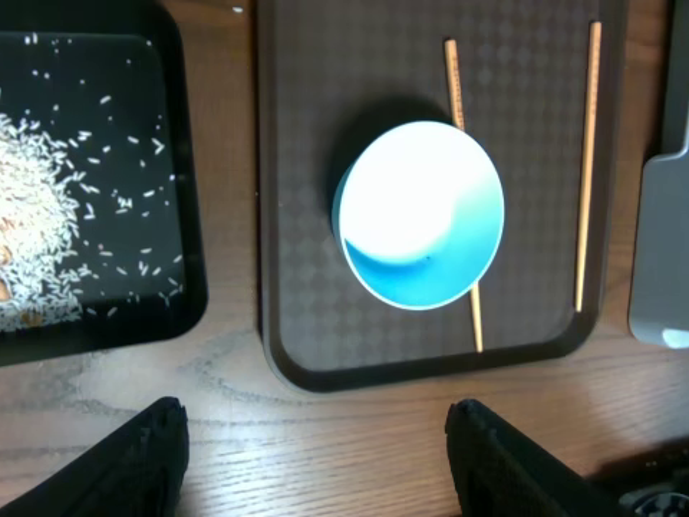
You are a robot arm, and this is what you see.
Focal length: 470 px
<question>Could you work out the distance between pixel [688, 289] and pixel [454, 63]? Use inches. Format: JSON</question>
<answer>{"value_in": 10.8}</answer>
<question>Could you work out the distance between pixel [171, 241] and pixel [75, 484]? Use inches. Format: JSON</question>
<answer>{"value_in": 9.7}</answer>
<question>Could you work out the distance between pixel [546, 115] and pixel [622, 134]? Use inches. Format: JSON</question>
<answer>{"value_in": 3.5}</answer>
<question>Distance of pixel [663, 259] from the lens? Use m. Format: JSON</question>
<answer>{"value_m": 0.423}</answer>
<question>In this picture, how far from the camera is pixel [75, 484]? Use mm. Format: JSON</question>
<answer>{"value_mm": 59}</answer>
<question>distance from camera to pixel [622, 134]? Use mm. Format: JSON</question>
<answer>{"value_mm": 423}</answer>
